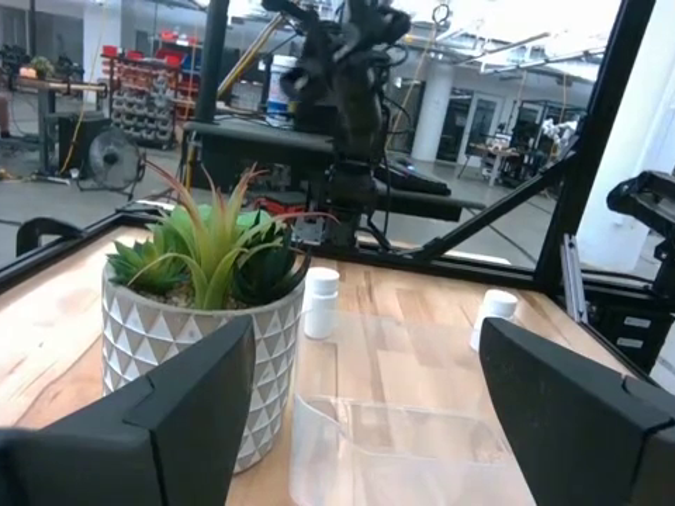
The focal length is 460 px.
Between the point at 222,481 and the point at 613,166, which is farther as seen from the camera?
the point at 613,166

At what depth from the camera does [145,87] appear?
156.69 inches

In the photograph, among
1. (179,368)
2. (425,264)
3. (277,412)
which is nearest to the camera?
(179,368)

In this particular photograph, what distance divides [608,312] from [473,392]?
0.561m

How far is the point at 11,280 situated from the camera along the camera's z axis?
0.498m

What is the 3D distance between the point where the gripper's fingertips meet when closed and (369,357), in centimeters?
37.3

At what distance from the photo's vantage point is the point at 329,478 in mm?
317

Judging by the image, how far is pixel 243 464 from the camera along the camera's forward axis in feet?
1.025

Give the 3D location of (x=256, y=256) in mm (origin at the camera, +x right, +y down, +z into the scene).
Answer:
(-50, 2, 278)

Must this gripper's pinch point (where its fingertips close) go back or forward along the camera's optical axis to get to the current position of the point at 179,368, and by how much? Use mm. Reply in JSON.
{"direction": "back", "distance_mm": 35}

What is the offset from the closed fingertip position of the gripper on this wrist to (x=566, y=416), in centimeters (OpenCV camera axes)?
(3.0, 0.7, -3.4)

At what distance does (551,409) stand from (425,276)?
717mm

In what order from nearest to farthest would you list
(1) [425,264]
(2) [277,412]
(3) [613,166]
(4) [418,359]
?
1. (2) [277,412]
2. (4) [418,359]
3. (1) [425,264]
4. (3) [613,166]

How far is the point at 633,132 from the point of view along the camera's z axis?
3345mm

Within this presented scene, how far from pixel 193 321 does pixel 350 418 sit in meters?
0.188

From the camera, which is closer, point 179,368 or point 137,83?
point 179,368

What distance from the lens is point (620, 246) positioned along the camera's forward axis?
11.793 ft

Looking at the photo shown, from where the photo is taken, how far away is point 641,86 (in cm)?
325.3

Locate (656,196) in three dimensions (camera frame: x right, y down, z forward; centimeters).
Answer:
(56.3, -10.1, 81.1)

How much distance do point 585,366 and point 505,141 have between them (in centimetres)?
475.1

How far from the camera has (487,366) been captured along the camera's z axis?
103mm

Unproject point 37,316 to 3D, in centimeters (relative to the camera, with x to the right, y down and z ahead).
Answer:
(-30.4, 6.5, 45.0)

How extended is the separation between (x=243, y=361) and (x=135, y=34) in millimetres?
4679

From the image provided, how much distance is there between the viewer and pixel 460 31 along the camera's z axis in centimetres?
418.5

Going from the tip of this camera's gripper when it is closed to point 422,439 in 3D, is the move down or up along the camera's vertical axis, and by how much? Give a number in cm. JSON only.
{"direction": "down", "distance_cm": 13.4}

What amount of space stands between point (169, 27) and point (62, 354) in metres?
4.301

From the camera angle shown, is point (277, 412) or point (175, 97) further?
point (175, 97)
